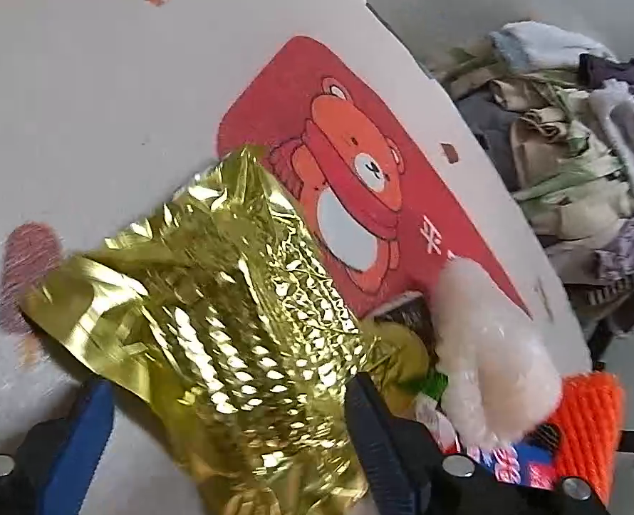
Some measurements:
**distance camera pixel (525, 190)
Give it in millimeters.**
749

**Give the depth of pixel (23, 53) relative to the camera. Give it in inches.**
6.1

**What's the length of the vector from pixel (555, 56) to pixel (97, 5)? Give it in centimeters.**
96.4

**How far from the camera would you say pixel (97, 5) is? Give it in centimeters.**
19.1

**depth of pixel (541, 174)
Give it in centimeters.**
74.7

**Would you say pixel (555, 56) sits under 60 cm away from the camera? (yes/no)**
no

